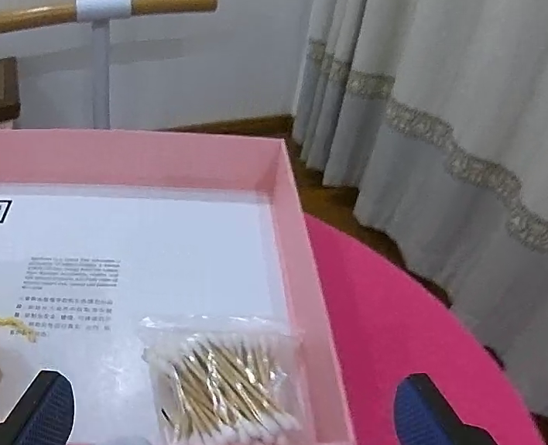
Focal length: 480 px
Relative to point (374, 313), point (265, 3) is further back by 126.6cm.
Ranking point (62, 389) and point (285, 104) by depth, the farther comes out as point (285, 104).
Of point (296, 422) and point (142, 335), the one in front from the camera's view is point (296, 422).
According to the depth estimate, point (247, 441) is 21.0cm from the camera.
